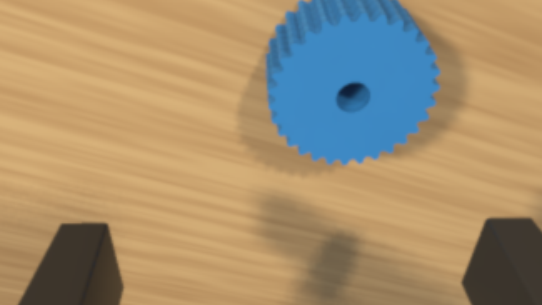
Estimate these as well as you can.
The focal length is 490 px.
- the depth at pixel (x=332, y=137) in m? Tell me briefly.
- Measured from the camera, pixel (x=332, y=137) is 0.126 metres away.
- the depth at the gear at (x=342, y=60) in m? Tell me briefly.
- Measured from the camera, the gear at (x=342, y=60) is 0.114 metres away.
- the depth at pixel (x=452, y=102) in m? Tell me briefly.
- Measured from the camera, pixel (x=452, y=102) is 0.144 metres away.
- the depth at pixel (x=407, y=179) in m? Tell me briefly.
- Measured from the camera, pixel (x=407, y=179) is 0.160 metres away.
